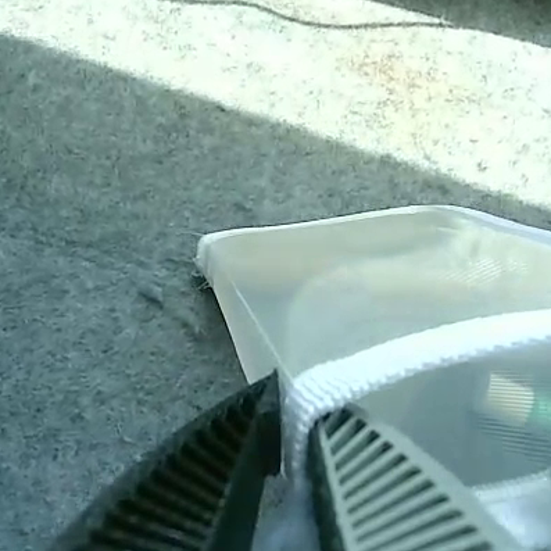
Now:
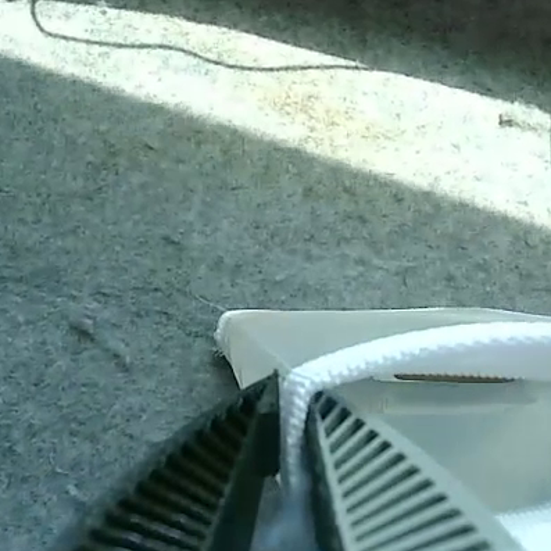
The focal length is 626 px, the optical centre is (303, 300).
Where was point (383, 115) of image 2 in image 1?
[468, 77]
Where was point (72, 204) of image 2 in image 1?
[142, 168]
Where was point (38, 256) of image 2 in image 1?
[107, 220]
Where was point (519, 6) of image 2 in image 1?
out of view
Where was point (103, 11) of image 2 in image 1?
out of view
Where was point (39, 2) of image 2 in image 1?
out of view
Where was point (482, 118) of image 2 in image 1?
out of view
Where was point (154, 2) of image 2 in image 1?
out of view
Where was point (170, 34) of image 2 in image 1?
out of view
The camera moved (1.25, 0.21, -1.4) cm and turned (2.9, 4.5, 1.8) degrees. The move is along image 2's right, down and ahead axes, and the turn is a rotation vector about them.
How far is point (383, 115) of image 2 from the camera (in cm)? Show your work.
Match in image 1: (468, 77)
Lens distortion: small
With the camera's turn undone = (468, 77) rotated by (-2.9, -4.5, -1.8) degrees = (408, 111)
Shift in x = 408 - 383 = 25 px
Pixels from centre = 408 - 303 = 105 px
Depth = (focal length * move right - pixels from centre * move ahead) / shift = (626 * 1.25 - 105 * (-1.4)) / 25 = (782.5 - (-147)) / 25 = 929.5 / 25 = 37.2 cm
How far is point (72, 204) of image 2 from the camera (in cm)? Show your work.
Match in image 1: (142, 168)
Lens distortion: small
With the camera's turn undone = (142, 168) rotated by (-2.9, -4.5, -1.8) degrees = (86, 204)
Shift in x = 86 - 72 = 14 px
Pixels from centre = 86 - 303 = -217 px
Depth = (focal length * move right - pixels from centre * move ahead) / shift = (626 * 1.25 - (-217) * (-1.4)) / 14 = (782.5 - 303.8) / 14 = 478.7 / 14 = 34.2 cm
